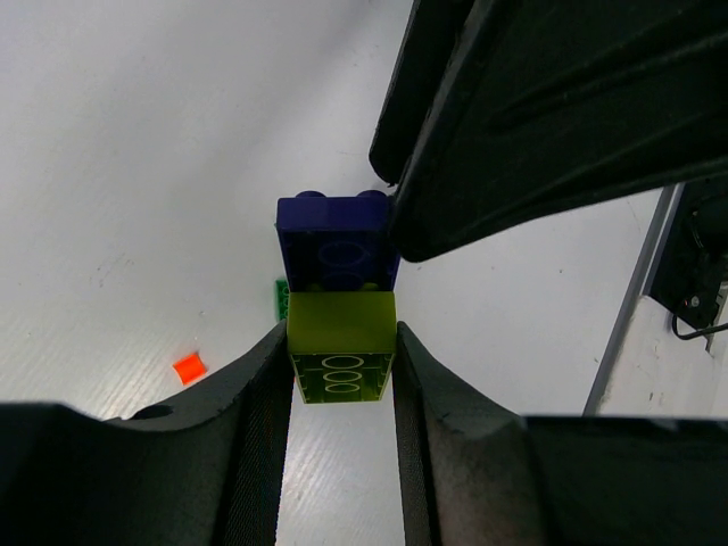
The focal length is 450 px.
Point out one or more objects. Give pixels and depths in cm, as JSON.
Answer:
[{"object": "lime brick", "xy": [341, 348], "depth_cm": 12.5}, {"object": "purple brick", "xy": [336, 246], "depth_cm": 11.6}]

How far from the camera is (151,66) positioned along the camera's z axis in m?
0.317

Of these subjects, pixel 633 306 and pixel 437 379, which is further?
pixel 633 306

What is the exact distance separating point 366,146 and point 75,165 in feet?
0.683

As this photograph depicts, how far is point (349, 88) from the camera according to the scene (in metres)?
0.361

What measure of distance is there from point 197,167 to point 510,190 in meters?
0.277

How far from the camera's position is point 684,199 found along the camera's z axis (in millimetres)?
446

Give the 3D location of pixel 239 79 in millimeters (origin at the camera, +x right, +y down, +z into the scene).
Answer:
(-93, -149, 335)

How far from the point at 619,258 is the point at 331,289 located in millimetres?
389

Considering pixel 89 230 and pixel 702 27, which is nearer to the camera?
pixel 702 27

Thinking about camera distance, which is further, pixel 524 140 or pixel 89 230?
pixel 89 230

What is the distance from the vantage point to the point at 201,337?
11.99 inches

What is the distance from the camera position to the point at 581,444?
3.2cm

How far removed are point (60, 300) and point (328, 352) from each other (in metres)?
0.242

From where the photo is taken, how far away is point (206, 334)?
30.6cm

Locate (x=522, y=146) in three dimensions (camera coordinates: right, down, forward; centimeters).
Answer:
(3.1, -2.5, 8.7)

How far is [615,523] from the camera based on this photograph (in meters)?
0.029

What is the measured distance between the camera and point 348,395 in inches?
6.51
